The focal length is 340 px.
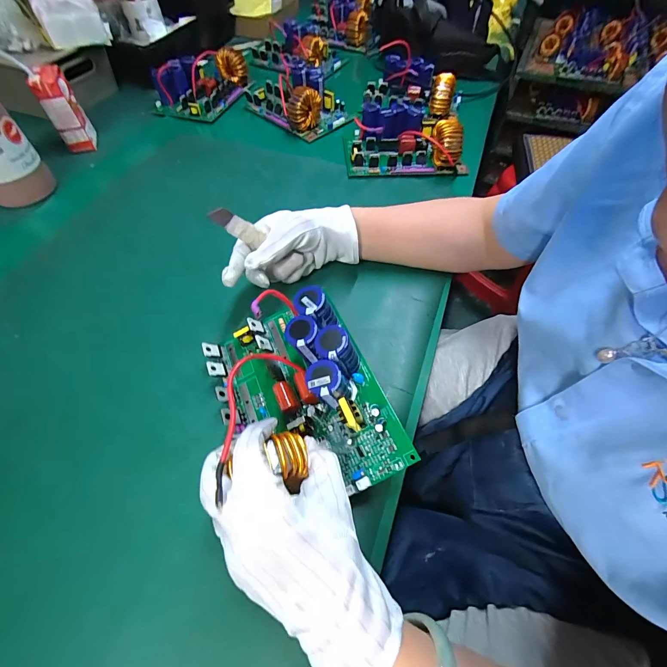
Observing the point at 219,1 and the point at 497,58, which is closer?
the point at 497,58

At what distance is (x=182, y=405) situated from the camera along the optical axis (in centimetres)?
34.8

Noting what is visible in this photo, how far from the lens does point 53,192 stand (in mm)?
528

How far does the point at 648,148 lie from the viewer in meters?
0.231

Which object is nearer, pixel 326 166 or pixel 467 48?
pixel 326 166

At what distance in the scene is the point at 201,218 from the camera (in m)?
0.498

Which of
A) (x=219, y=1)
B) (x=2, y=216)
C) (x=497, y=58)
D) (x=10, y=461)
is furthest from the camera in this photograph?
(x=219, y=1)

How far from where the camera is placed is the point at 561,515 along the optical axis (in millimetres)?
279

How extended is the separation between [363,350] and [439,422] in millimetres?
177

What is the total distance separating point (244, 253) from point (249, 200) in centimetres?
21.0

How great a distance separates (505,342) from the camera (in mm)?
480

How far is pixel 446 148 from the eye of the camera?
0.516 meters

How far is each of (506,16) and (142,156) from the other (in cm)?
104.8

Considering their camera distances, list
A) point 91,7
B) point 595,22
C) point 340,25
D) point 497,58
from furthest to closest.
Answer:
point 595,22 → point 340,25 → point 497,58 → point 91,7

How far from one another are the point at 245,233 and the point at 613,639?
20.15 inches

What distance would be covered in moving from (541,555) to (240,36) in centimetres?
120.3

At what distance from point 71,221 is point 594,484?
0.674m

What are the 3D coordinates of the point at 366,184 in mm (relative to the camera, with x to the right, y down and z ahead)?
(53, -241, 549)

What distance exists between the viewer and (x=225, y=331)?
385mm

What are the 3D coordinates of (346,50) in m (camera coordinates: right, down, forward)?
(0.033, -0.703, 0.842)

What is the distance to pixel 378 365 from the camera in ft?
1.185

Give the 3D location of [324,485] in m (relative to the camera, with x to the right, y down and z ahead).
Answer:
(-0.006, 0.106, 0.235)

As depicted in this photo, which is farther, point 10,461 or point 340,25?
point 340,25
